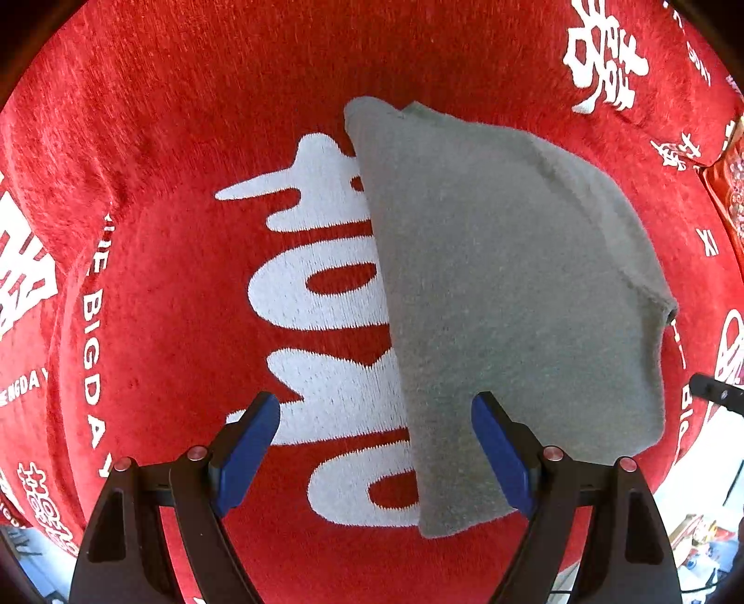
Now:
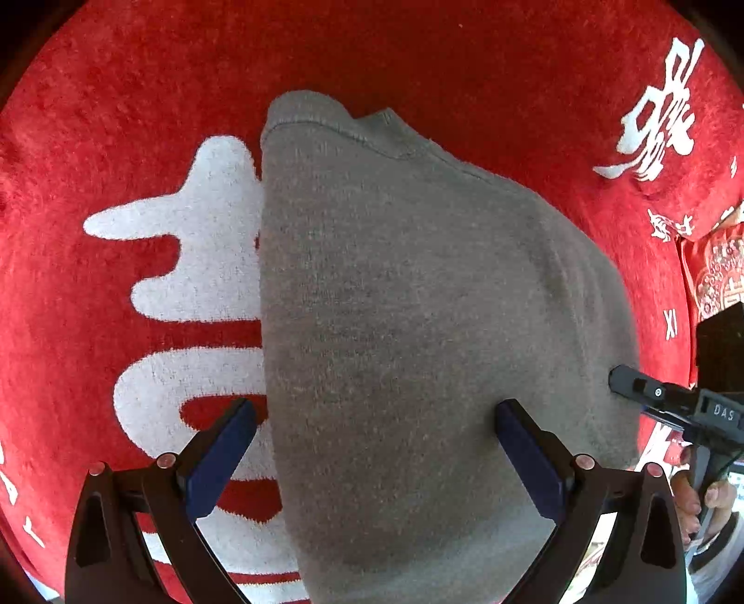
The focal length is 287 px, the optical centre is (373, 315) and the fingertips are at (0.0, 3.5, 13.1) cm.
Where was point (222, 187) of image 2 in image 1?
[321, 160]
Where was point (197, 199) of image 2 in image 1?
[305, 168]
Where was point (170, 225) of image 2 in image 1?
[290, 183]
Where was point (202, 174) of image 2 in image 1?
[304, 156]
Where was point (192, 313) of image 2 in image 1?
[314, 223]
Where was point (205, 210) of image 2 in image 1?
[312, 173]
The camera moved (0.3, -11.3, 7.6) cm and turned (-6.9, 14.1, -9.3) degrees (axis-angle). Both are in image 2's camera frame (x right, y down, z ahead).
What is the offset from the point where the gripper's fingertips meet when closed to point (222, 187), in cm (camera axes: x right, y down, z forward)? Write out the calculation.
In image 1: (321, 160)
Lens distortion: too large to triangulate
Estimated depth ≈ 12.8 cm
Right of the camera ≈ -8.1 cm
Down from the camera ≈ -6.9 cm
From the fingertips = (right, down, depth) - fingertips = (-8.1, -6.9, 12.8) - (0.0, 3.5, 13.1) = (-8.1, -10.4, -0.3) cm
Would the fingertips close on that exact spot? no
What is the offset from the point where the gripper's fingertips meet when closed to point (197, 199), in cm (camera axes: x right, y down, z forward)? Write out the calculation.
In image 1: (305, 168)
Lens distortion: too large to triangulate
Estimated depth ≈ 12.4 cm
Right of the camera ≈ -9.5 cm
Down from the camera ≈ -6.3 cm
From the fingertips = (right, down, depth) - fingertips = (-9.5, -6.3, 12.4) - (0.0, 3.5, 13.1) = (-9.5, -9.8, -0.7) cm
Would the fingertips close on that exact spot? no
